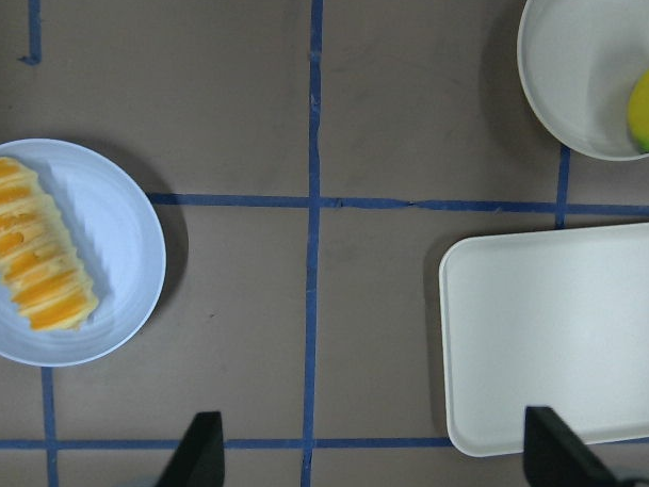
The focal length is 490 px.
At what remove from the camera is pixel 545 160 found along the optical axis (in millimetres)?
464

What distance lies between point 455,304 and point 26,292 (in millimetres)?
379

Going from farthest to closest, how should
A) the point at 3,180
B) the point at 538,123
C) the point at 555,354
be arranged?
the point at 555,354
the point at 538,123
the point at 3,180

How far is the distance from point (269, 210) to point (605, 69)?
1.122 feet

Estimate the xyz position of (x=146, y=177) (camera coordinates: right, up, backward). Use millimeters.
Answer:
(-161, 60, -450)

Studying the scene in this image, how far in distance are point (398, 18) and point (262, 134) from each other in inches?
6.34

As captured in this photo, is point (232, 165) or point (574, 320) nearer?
point (232, 165)

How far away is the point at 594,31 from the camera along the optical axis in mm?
447

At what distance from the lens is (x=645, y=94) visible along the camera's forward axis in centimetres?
43.5

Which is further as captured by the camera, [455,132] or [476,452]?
[476,452]

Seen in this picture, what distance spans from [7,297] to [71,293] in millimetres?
80

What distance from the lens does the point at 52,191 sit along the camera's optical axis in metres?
0.44

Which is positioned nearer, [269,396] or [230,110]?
[230,110]

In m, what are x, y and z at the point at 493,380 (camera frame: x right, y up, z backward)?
(0.169, -0.137, -0.489)

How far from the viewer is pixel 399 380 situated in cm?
48.6

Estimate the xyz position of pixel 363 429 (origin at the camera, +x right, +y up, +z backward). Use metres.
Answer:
(0.039, -0.185, -0.491)

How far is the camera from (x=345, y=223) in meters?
0.46

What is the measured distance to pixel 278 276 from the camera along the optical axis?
18.39 inches

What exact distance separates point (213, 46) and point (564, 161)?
34.3cm

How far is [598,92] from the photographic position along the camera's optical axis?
45.3cm

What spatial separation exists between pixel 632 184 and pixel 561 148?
8.2 cm

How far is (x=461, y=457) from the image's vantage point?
50.0cm

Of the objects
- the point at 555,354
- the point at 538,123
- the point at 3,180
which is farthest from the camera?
the point at 555,354
